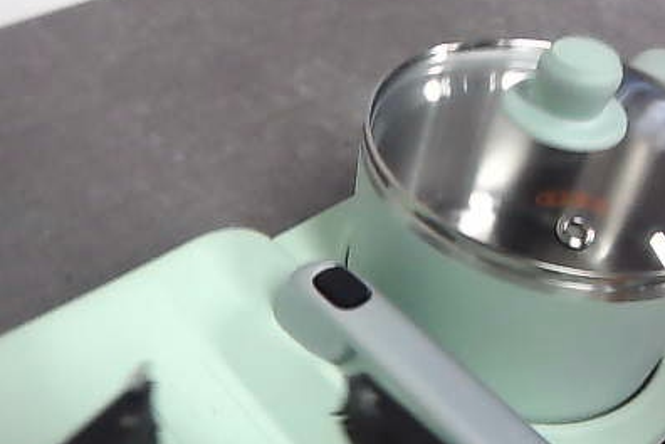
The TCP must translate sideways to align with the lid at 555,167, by 12.3 cm to the right.
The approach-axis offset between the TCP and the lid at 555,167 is 19.7 cm.
